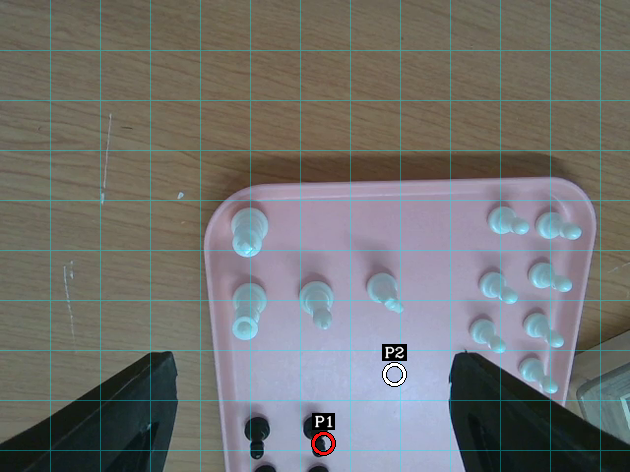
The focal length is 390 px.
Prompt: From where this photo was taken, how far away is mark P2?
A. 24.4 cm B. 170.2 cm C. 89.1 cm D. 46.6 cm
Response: A.

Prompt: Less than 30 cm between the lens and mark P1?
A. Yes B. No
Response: A.

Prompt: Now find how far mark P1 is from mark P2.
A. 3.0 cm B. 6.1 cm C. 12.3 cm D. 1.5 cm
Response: B.

